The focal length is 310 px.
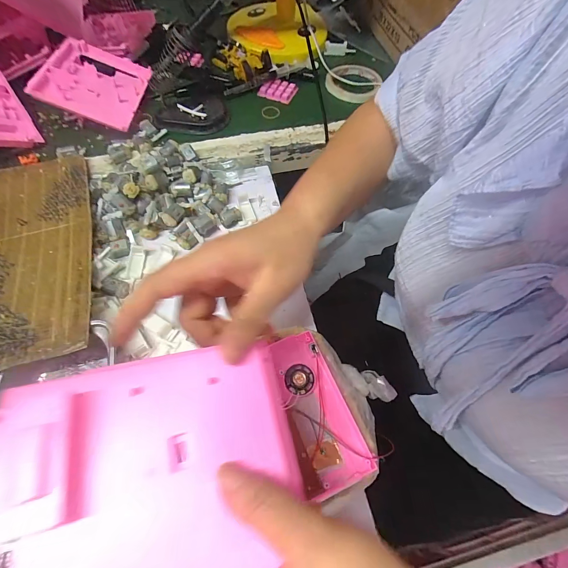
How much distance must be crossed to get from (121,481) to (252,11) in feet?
2.618

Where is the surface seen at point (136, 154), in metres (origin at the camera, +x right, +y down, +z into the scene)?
(-0.215, -0.189, 0.445)

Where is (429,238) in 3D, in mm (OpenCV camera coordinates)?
(117, -37, 247)

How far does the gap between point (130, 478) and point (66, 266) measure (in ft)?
0.893

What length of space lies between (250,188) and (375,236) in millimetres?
505

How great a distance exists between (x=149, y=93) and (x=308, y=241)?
0.470 m

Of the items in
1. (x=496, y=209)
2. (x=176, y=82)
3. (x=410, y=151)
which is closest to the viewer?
(x=496, y=209)

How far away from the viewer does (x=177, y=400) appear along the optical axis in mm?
184

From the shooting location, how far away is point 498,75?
0.613 feet

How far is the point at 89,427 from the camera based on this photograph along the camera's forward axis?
0.556 feet

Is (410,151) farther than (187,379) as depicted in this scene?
Yes

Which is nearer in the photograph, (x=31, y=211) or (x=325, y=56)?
(x=31, y=211)

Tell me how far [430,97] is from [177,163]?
1.045 ft

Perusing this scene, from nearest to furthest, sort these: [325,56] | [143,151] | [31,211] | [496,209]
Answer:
1. [496,209]
2. [31,211]
3. [143,151]
4. [325,56]

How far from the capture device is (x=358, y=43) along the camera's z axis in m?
0.608

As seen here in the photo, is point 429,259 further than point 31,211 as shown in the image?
No

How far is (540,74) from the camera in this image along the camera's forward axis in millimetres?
175

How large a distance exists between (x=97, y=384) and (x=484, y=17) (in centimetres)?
34.7

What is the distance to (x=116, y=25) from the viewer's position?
576 mm

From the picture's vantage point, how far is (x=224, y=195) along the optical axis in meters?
0.417

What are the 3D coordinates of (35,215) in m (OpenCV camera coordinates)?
(-0.306, -0.084, 0.376)

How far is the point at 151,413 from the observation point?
179mm

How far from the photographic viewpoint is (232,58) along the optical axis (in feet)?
1.794
